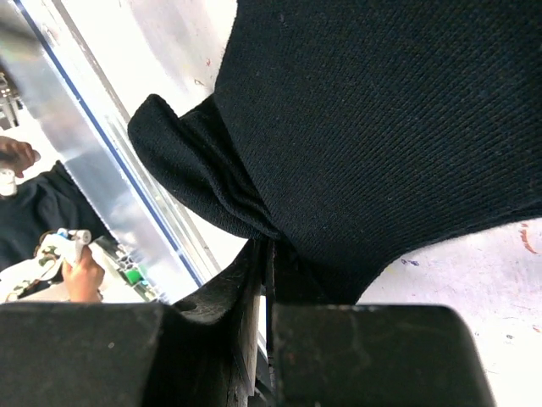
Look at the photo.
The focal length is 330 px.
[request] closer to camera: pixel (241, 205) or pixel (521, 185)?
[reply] Pixel (521, 185)
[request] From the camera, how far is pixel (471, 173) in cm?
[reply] 7.3 centimetres
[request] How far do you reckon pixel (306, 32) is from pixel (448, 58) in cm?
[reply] 3.4 centimetres
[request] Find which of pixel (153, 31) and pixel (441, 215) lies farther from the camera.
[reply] Pixel (153, 31)
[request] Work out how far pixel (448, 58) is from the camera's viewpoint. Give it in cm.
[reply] 6.4 centimetres
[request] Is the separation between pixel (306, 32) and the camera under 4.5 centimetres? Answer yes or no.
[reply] No
